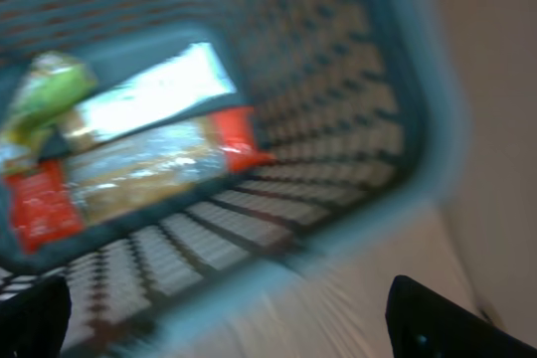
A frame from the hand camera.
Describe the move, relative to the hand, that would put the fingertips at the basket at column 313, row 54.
right by 8.9 cm, up by 4.4 cm, forward by 26.7 cm
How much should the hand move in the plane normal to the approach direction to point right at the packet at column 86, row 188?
left by 15.2 cm, down by 9.5 cm
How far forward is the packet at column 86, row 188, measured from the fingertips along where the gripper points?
about 24.7 cm
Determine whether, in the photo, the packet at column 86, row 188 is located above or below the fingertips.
above
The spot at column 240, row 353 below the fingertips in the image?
yes
